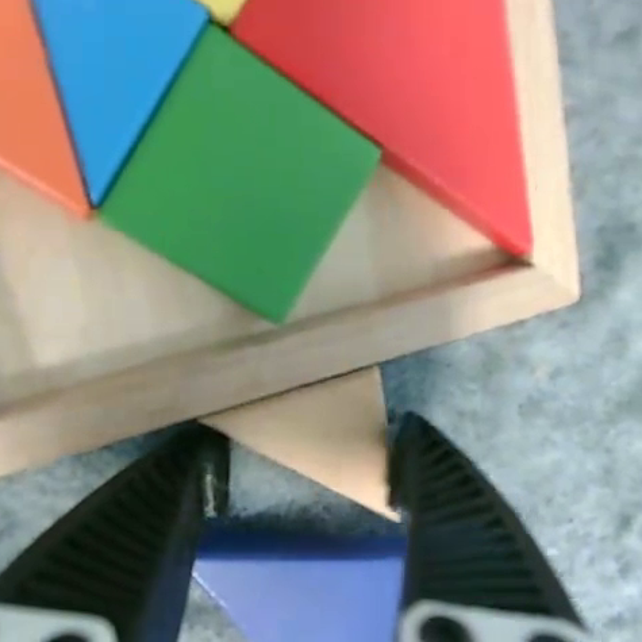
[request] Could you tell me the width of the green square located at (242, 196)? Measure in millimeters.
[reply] about 34 millimeters
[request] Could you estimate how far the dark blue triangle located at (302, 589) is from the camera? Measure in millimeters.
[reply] about 121 millimeters
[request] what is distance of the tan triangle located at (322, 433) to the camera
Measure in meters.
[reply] about 0.115 meters
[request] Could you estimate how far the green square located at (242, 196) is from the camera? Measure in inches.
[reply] about 3.9 inches
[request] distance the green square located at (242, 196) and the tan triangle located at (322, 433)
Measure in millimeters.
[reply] about 47 millimeters
